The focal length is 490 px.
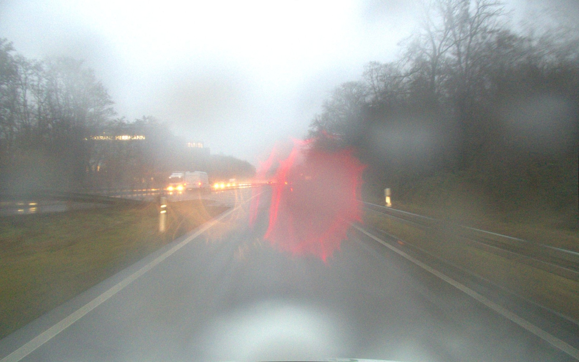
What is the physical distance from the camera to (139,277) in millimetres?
7708

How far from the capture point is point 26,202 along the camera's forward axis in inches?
591

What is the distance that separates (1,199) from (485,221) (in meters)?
16.5

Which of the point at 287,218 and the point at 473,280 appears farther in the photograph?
the point at 287,218

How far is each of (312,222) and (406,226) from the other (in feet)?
40.6

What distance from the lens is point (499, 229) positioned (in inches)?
650

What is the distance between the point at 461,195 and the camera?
83.5ft

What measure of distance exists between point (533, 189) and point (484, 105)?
4778 mm

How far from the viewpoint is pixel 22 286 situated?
22.6 ft

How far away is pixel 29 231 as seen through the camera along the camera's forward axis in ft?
43.0

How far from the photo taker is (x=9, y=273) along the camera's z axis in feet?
26.2

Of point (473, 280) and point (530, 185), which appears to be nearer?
point (473, 280)

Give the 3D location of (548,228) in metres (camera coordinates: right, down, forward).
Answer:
(8.03, 1.52, 15.38)

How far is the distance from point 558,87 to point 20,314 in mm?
22587

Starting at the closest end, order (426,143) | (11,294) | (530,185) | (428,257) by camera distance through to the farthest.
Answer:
(11,294) → (428,257) → (530,185) → (426,143)

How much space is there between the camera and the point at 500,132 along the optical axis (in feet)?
65.4

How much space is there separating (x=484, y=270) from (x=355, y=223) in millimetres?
9749

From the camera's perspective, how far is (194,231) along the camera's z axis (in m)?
14.2

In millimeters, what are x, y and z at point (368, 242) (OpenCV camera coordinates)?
(2296, 1880, 15040)

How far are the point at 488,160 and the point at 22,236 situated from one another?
19551 mm

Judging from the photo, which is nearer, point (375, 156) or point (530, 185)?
point (375, 156)

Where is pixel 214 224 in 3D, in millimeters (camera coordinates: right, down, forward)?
(-2820, 1550, 17171)

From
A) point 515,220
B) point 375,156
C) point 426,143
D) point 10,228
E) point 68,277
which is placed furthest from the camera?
point 426,143
